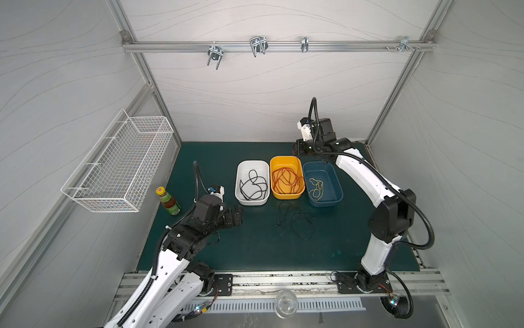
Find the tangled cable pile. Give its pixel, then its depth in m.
(295, 215), 0.919 m
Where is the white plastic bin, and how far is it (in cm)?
(252, 184), 102.0 cm
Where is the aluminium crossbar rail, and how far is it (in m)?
(215, 47), 0.790 m
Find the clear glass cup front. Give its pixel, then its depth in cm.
(286, 303), 64.8 cm
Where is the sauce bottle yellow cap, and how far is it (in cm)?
(170, 204), 85.3 cm
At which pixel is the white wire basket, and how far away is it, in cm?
(113, 171), 68.6 cm
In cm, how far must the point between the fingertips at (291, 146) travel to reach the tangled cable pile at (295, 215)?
31.8
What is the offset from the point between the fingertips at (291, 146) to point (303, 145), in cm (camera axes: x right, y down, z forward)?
3.0, 0.1, -10.7
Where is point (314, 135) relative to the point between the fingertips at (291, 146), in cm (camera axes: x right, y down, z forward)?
5.5, -2.6, -18.6
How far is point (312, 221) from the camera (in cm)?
92.1
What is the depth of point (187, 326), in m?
0.67
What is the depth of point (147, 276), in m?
0.44
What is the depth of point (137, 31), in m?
0.80
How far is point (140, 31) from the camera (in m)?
0.80
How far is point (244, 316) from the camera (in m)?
0.69
